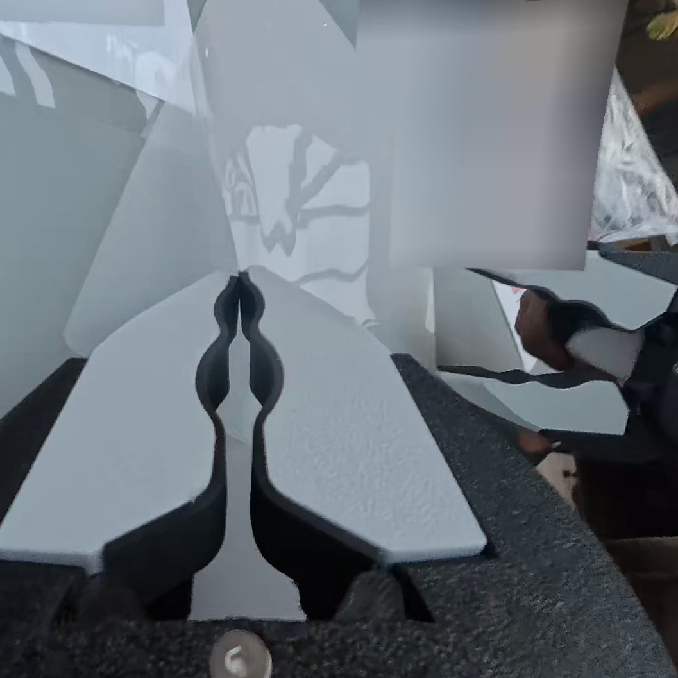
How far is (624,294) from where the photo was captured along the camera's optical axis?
26.5 centimetres

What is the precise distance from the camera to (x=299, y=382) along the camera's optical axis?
0.090 meters

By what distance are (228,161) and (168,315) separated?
0.132 meters

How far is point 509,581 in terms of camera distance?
6.7cm

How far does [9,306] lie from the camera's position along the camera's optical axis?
121 millimetres

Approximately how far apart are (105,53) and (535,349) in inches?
11.02

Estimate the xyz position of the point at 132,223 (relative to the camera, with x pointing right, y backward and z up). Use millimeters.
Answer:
(-70, -161, 39)

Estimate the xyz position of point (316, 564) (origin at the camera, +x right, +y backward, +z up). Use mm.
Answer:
(-4, -73, -30)

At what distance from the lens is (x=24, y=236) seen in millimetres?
128

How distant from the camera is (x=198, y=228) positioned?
18.8 cm

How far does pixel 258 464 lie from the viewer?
7.6 centimetres

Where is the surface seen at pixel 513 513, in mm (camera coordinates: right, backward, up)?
(22, -75, -22)

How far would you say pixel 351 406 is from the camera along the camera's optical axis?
8.7 cm

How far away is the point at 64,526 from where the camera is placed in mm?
62
